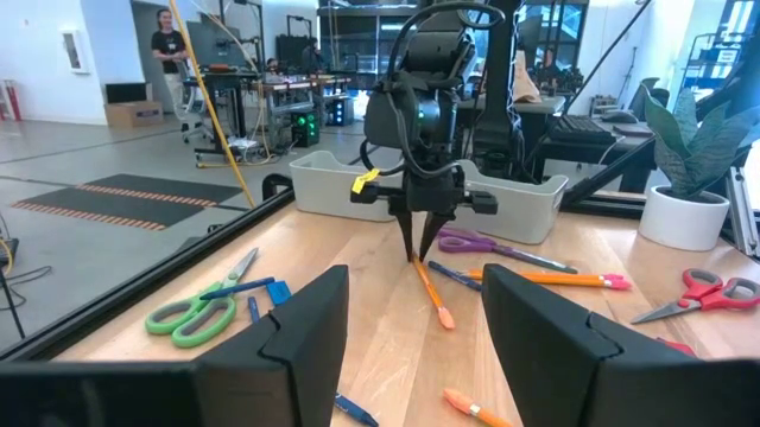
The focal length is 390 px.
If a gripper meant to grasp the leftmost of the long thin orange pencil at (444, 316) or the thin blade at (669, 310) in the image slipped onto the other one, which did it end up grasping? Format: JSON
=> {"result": "the thin blade"}
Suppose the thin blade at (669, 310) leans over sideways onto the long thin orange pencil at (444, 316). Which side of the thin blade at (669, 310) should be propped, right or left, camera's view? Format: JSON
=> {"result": "left"}
